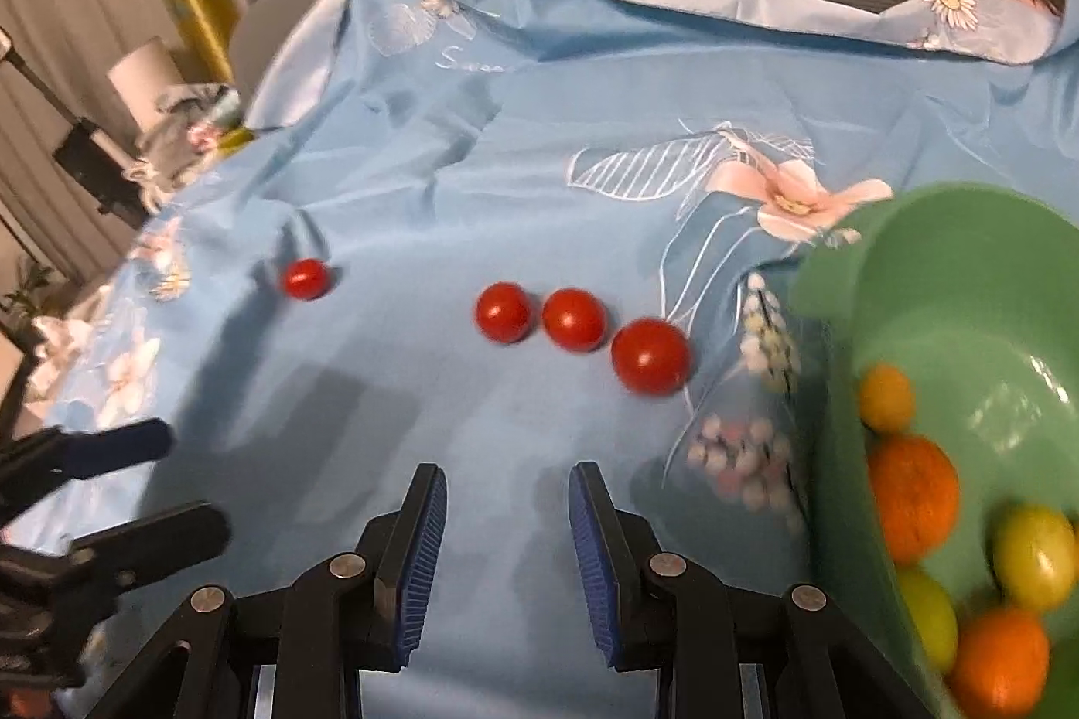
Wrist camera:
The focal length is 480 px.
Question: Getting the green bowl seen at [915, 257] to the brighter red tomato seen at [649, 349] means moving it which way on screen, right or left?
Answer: left

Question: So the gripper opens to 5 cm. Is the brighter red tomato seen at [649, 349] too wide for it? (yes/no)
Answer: no

